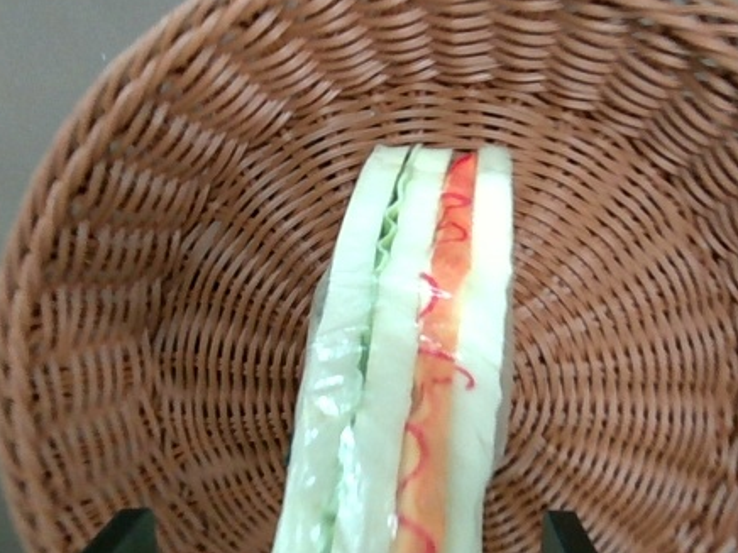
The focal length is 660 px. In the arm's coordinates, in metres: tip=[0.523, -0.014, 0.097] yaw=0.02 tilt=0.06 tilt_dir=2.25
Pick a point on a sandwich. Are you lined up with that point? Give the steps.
Sandwich: at (407, 405)
Where the gripper would land: (353, 521)
Offset right in the picture ≈ 0.014 m
Offset up in the picture ≈ 0.031 m
Picture right, in the arm's axes = (cos(yaw), sin(yaw)) = (cos(0.02), sin(0.02)) = (1.000, 0.020)
Picture up, in the arm's axes = (-sin(yaw), cos(yaw)) = (-0.020, 1.000)
Move = offset right × picture right + offset up × picture up = 0.014 × (1.000, 0.020) + 0.031 × (-0.020, 1.000) = (0.013, 0.031) m
New position = tip + move = (0.523, -0.014) + (0.013, 0.031) = (0.536, 0.017) m
Distance to move = √(0.013² + 0.031²) = 0.034 m
Lined up (within 0.02 m)? 0.034 ≥ 0.02, so no
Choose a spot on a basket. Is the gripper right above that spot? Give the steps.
Basket: at (669, 235)
Where the gripper would land: (353, 521)
Offset right in the picture ≈ 0.108 m
Offset up in the picture ≈ 0.069 m
Picture right, in the arm's axes = (cos(yaw), sin(yaw)) = (cos(0.02), sin(0.02)) = (1.000, 0.020)
Picture up, in the arm's axes = (-sin(yaw), cos(yaw)) = (-0.020, 1.000)
Move = offset right × picture right + offset up × picture up = 0.108 × (1.000, 0.020) + 0.069 × (-0.020, 1.000) = (0.107, 0.071) m
New position = tip + move = (0.523, -0.014) + (0.107, 0.071) = (0.630, 0.057) m
Distance to move = √(0.107² + 0.071²) = 0.128 m
Lined up (within 0.02 m)? 0.128 ≥ 0.02, so no
